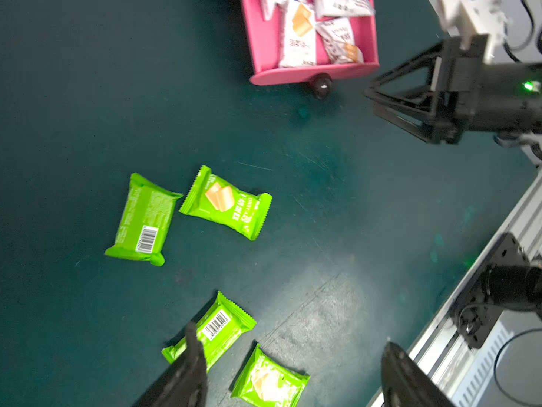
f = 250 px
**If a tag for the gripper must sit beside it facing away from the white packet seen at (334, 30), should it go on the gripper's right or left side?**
Left.

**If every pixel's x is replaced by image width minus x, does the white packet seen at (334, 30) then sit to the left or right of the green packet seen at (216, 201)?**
Left.

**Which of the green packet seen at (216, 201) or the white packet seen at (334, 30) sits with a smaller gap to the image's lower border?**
The green packet.

